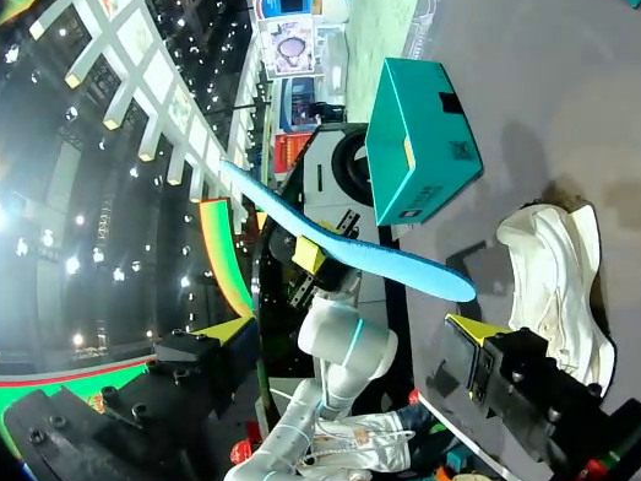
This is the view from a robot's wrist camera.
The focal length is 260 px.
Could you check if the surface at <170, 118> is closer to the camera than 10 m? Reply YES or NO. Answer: YES
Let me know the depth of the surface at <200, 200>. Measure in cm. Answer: Maybe 725.6 cm.
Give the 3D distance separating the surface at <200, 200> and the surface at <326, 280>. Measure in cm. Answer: I get 795.4 cm.
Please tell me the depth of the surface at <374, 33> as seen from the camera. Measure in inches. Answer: About 123.7 in from the camera.
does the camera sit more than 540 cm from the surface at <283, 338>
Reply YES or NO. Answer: NO
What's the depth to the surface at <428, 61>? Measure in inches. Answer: Close to 18.1 in.
